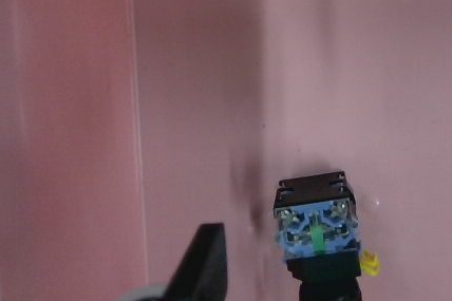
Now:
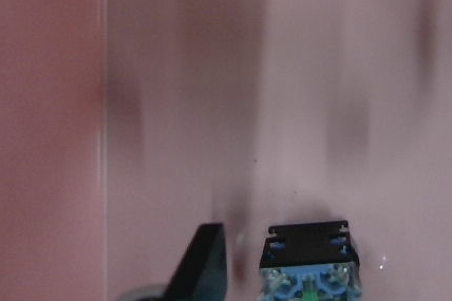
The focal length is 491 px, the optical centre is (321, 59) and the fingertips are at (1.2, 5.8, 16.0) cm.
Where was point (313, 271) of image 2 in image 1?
[317, 208]
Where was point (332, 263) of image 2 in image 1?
[332, 200]
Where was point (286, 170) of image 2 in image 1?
[290, 132]
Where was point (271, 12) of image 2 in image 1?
[269, 1]
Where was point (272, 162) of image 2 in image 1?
[279, 126]
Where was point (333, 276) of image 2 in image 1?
[333, 211]
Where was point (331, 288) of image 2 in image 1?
[332, 222]
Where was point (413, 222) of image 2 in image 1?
[398, 167]
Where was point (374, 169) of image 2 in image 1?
[363, 126]
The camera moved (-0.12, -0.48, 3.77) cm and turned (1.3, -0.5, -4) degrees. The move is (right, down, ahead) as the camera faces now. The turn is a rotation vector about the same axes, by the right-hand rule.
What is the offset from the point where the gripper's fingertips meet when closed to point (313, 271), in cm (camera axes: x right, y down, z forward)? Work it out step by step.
Same point in image 1: (317, 208)
Lens distortion: small
Without the rotation = (317, 208) rotated by (-1.3, 0.5, 4) degrees = (310, 220)
Parallax in y = 220 − 271 = -51 px
Pixels from centre = 220 − 59 = 161 px
Depth = (focal length × move down − pixels from centre × move ahead) / parallax = (491 × (-0.48) − 161 × 3.77) / (-51) = (-235.68 − 606.97) / (-51) = -842.65 / (-51) = 16.5 cm
Right of the camera = (x − centre x) × depth / focal length = (313 − 321) × 16.5 / 491 = -0.3 cm
Down from the camera = (y − centre y) × depth / focal length = (271 − 59) × 16.5 / 491 = 7.1 cm
Offset = (right, down, depth) − fingertips = (-0.3, 7.1, 16.5) − (1.2, 5.8, 16.0) = (-1.5, 1.3, 0.5) cm
Between the fingers? maybe
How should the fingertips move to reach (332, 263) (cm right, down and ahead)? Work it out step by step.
Same point in image 1: (332, 200)
Lens distortion: small
Without the rotation = (332, 200) rotated by (-1.3, 0.5, 4) degrees = (326, 213)
Parallax in y = 213 − 263 = -50 px
Pixels from centre = 213 − 59 = 154 px
Depth = (focal length × move down − pixels from centre × move ahead) / parallax = (491 × (-0.48) − 154 × 3.77) / (-50) = (-235.68 − 580.58) / (-50) = -816.26 / (-50) = 16.3 cm
Right of the camera = (x − centre x) × depth / focal length = (332 − 321) × 16.3 / 491 = 0.4 cm
Down from the camera = (y − centre y) × depth / focal length = (263 − 59) × 16.3 / 491 = 6.8 cm
Offset = (right, down, depth) − fingertips = (0.4, 6.8, 16.3) − (1.2, 5.8, 16.0) = (-0.8, 1.0, 0.3) cm
Between the fingers? yes
